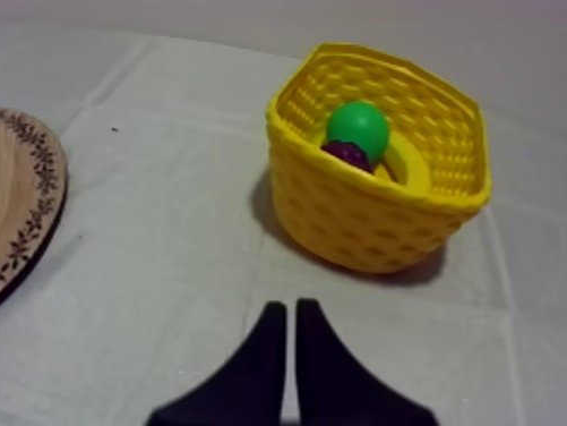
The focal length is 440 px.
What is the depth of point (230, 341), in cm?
28.7
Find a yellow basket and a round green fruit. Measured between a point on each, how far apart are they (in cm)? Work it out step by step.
Yellow basket: at (375, 210), depth ≈ 29.2 cm
Round green fruit: at (355, 128), depth ≈ 40.6 cm
Difference across the image ≈ 7.8 cm
Depth difference = 40.6 - 29.2 = 11.4 cm
Distance = √(difference across the image² + depth difference²) = √(7.8² + 11.4²) = 13.8 cm
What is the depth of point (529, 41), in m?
0.578
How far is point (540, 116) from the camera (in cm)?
65.5
